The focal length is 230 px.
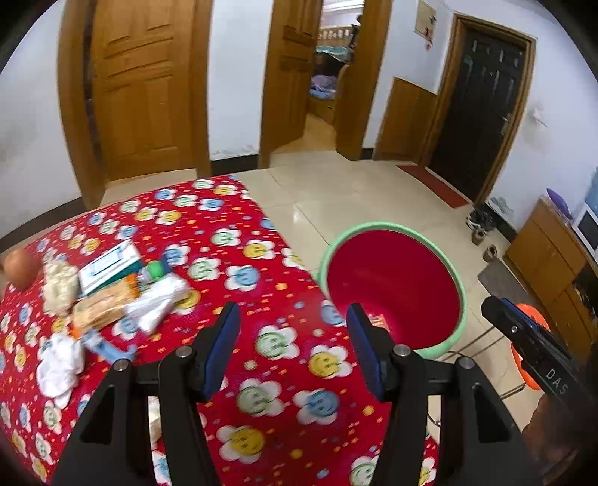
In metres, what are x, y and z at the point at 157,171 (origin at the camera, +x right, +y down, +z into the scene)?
(-1.060, -0.585, 1.462)

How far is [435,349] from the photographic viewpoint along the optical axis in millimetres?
220

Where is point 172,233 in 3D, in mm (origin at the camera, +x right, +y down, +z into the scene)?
(-176, -20, 294)

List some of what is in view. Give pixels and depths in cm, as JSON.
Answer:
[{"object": "red smiley-patterned counter", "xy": [239, 261], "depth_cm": 27.1}]

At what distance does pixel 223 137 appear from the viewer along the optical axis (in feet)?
4.370

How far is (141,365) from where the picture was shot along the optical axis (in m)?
0.064

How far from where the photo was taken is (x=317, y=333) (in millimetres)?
217

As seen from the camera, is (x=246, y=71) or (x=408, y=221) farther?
(x=408, y=221)

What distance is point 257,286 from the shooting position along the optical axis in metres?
0.250

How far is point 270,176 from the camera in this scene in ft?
5.165

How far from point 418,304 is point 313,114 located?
3.502m

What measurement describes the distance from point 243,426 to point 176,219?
29.1 centimetres

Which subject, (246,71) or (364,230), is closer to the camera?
(364,230)

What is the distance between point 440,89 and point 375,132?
3.392 feet

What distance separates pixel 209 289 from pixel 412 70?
2374 millimetres

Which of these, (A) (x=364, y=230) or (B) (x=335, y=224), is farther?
(B) (x=335, y=224)

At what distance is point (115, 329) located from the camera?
178 mm

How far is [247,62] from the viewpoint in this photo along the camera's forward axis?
1.027 m
